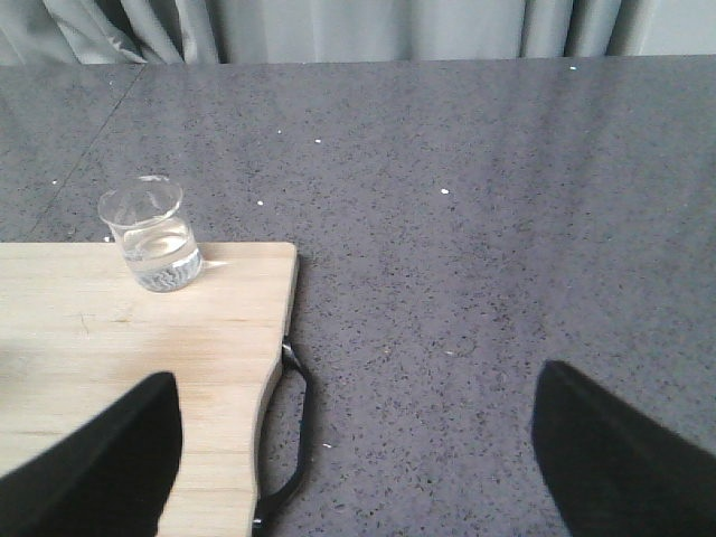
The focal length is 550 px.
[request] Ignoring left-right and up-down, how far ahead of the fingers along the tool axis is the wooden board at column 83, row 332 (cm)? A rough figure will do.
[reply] 21
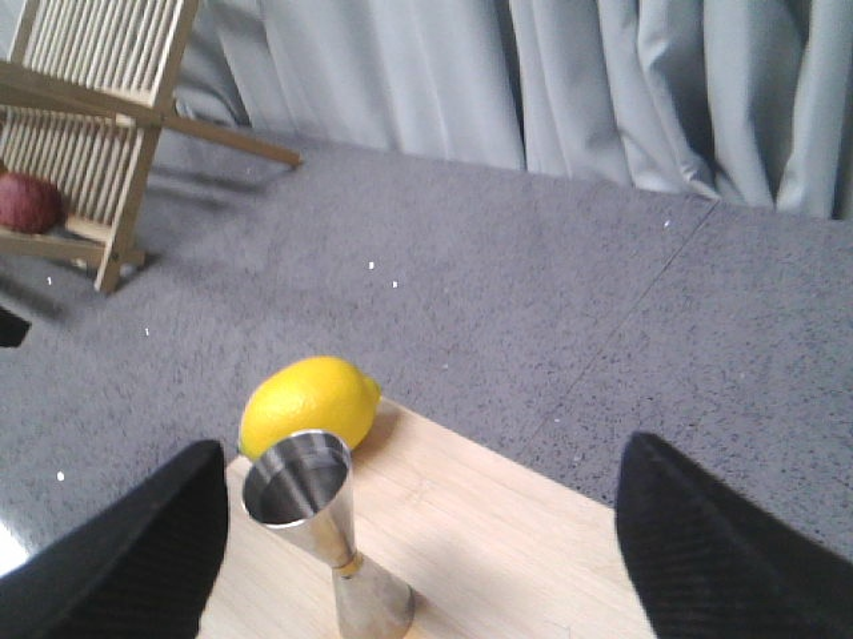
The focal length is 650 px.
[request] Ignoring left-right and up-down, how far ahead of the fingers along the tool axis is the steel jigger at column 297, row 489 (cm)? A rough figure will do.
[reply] 14
